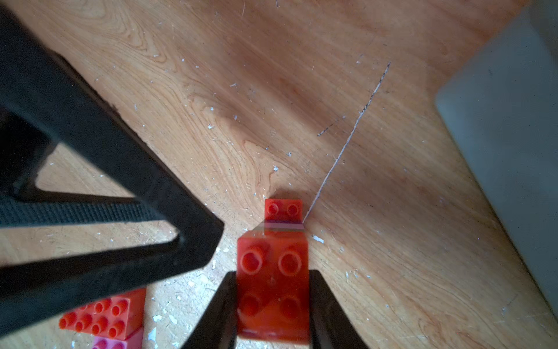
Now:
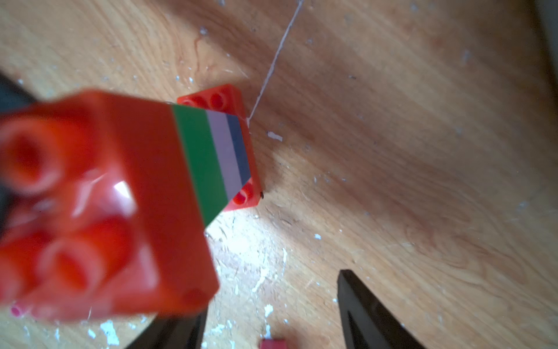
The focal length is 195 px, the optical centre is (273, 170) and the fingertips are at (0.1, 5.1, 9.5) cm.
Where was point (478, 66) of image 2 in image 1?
[450, 207]
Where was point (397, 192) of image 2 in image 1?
[408, 290]
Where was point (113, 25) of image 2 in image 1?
[219, 159]
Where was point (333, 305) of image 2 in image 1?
out of view
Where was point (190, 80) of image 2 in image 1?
[263, 196]
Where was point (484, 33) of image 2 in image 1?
[449, 188]
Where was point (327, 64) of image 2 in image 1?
[354, 196]
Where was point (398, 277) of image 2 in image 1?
out of view
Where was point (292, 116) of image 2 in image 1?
[331, 226]
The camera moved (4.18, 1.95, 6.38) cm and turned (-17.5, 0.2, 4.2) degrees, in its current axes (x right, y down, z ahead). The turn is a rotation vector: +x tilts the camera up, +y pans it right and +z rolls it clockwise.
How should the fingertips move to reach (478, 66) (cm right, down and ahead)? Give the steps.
Match in image 1: (450, 207)
Lens distortion: small, but non-square pixels can throw off triangulation
Estimated depth ≈ 10.8 cm
Right of the camera ≈ 11.4 cm
Down from the camera ≈ -5.3 cm
Offset = (right, down, depth) - fingertips = (11.4, -5.3, 10.8) - (0.1, 5.1, 9.5) = (11.3, -10.4, 1.3) cm
Between the fingers? no
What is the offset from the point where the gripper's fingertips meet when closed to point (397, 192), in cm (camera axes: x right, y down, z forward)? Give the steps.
Match in image 1: (408, 290)
Lens distortion: small, but non-square pixels can throw off triangulation
Estimated depth ≈ 12.4 cm
Right of the camera = (x - centre x) * depth / focal length = (397 - 273) * 12.4 / 195 = 7.9 cm
Down from the camera = (y - centre y) * depth / focal length = (192 - 170) * 12.4 / 195 = 1.4 cm
Offset = (right, down, depth) - fingertips = (7.9, 1.4, 12.4) - (0.1, 5.1, 9.5) = (7.8, -3.7, 2.9) cm
Between the fingers? no
